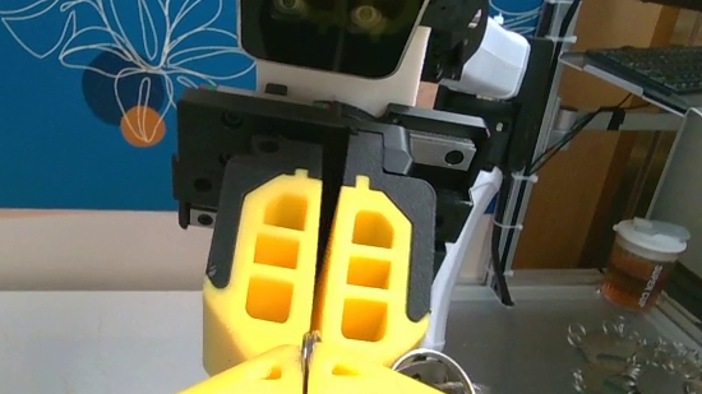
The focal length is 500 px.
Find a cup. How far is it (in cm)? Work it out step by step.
Position in the image: (642, 263)
Edges: (635, 307), (654, 221)
Size in pixels = √((654 − 635)² + (307 − 221)²) = 88 px
Actual size ≈ 14.3 cm
Distance = focal length × actual size ÷ size in pixels = 500 × 14.3 ÷ 88 = 81.2 cm
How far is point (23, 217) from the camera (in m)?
0.753
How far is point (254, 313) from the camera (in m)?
0.120
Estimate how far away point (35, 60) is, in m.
0.662
